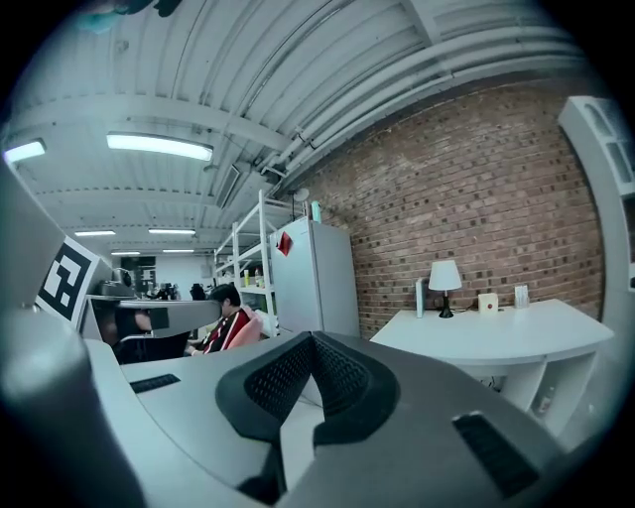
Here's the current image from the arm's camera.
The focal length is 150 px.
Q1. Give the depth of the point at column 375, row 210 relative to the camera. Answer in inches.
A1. 47.3 inches.

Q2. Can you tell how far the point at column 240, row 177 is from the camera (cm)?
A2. 181.3 centimetres.

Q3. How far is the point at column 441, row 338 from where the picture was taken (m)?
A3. 0.525 metres.

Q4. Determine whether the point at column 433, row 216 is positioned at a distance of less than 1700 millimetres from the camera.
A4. Yes.

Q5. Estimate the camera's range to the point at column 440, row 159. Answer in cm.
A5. 79.6 centimetres.

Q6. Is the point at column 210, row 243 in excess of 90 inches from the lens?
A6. Yes.

